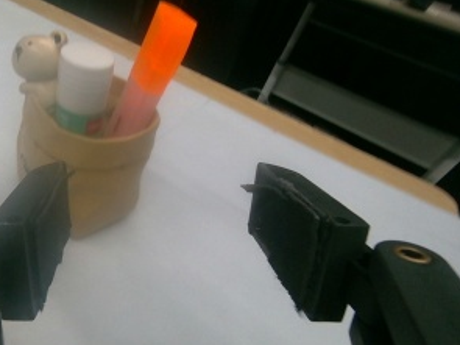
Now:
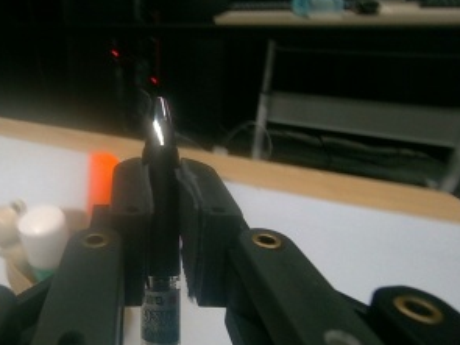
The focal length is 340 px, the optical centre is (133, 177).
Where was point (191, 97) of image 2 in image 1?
[205, 44]
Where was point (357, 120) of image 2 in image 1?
[355, 118]
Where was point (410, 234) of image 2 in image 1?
[407, 211]
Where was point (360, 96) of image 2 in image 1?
[368, 94]
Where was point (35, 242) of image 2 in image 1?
[77, 76]
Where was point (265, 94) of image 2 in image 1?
[280, 64]
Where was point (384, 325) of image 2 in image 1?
on the gripper
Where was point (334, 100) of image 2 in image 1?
[342, 91]
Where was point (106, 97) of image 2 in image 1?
[121, 15]
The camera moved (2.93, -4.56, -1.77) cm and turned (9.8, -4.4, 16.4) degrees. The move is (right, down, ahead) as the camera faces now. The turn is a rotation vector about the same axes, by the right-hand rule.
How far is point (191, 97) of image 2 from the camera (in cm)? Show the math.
In image 1: (205, 44)
Lens distortion: small
Corrected for the turn = (205, 44) rotated by (-9.8, 4.4, -16.4) degrees = (197, 88)
Parallax in y = 88 − 97 = -9 px, too small to triangulate
Estimated depth ≈ 180.1 cm
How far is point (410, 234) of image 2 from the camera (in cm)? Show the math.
In image 1: (407, 211)
Lens distortion: small
Corrected for the turn = (407, 211) rotated by (-9.8, 4.4, -16.4) degrees = (464, 184)
Parallax in x = 464 − 410 = 54 px
Pixels from centre = 464 − 133 = 331 px
Depth = (focal length × move right − pixels from centre × move ahead) ÷ parallax = (340 × 2.93 − 331 × (-1.77)) ÷ 54 = (996.2 − (-585.87)) ÷ 54 = 1582.07 ÷ 54 = 29.3 cm
